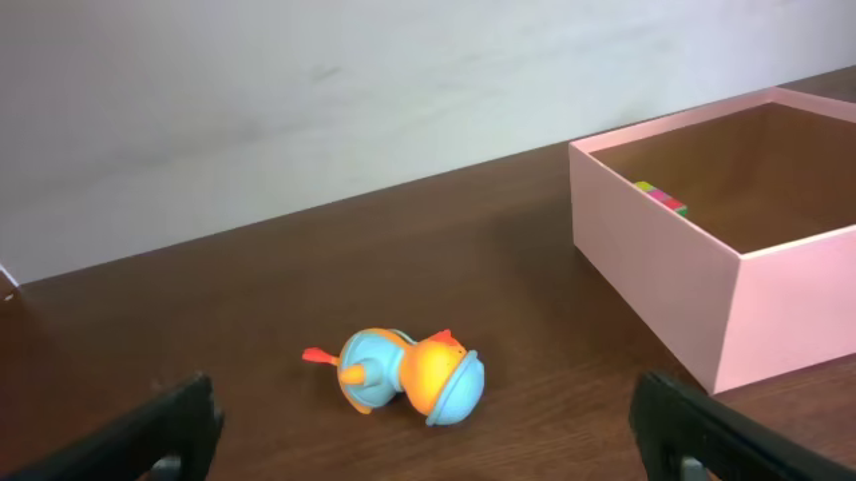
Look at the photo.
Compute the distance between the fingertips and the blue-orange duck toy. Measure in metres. From the fingertips, the distance to the blue-orange duck toy comes to 0.188 metres.
